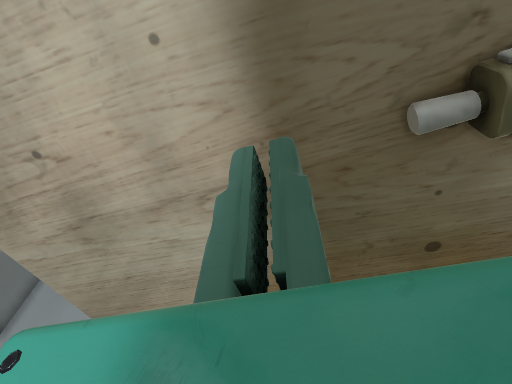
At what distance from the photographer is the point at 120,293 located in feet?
0.988

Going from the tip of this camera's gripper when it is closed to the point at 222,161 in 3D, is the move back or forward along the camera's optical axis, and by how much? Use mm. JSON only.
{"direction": "forward", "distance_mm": 50}

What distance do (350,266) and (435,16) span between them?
0.201m

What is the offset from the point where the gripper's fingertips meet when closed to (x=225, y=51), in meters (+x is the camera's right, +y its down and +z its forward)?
(-0.023, -0.051, 0.006)

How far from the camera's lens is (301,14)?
0.139m

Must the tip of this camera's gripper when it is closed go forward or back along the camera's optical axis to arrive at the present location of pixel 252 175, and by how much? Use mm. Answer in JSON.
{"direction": "back", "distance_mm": 37}

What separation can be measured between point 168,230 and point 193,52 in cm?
14.6

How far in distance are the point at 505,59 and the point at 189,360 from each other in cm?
18.3

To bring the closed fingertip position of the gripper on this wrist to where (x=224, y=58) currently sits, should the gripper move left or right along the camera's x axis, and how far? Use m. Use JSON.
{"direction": "left", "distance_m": 0.023}

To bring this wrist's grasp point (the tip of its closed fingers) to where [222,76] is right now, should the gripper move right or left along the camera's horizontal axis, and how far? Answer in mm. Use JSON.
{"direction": "left", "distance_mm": 25}

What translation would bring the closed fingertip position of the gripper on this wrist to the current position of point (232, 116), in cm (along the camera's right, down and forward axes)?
(-2.1, -2.2, 2.9)

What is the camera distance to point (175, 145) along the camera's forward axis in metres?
0.187

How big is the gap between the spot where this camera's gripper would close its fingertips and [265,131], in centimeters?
3.8

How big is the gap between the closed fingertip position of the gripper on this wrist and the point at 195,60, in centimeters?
6.3

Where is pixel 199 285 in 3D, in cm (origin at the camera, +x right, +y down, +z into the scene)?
(-1.5, 2.4, 7.1)

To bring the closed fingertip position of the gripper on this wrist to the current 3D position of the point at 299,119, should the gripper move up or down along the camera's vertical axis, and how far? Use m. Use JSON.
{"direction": "up", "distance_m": 0.021}

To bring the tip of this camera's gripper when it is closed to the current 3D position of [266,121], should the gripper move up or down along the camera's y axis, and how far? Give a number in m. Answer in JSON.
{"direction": "up", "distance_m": 0.020}

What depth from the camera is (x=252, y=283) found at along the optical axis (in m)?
0.075

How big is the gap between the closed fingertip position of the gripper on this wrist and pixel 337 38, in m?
0.067

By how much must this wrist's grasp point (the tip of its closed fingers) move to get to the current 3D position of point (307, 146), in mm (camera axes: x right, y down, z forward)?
(28, -6, 41)
